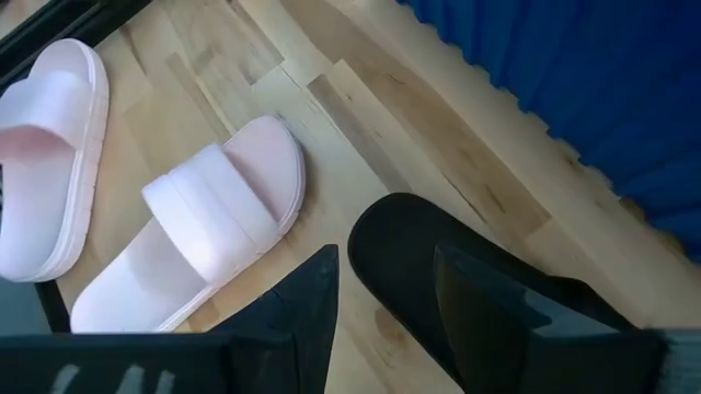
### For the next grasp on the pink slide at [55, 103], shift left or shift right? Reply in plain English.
To line up with the pink slide at [55, 103], the gripper must shift left.

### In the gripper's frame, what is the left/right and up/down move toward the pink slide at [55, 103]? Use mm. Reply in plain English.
The sideways and vertical offset from the gripper's axis to the pink slide at [55, 103] is 295 mm left and 23 mm up.

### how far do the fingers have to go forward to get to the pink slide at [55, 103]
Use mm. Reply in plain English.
Along the tool axis, the pink slide at [55, 103] sits beyond the tool tip by 245 mm.

